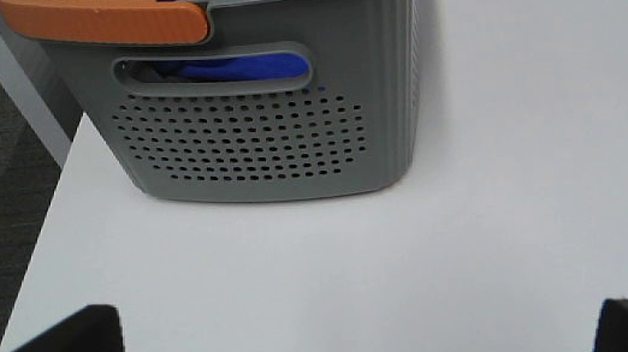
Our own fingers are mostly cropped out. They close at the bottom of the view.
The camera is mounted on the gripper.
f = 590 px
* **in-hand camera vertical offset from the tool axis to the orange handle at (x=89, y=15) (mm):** up: 46
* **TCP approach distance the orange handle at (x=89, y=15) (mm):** 234
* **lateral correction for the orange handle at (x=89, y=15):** left
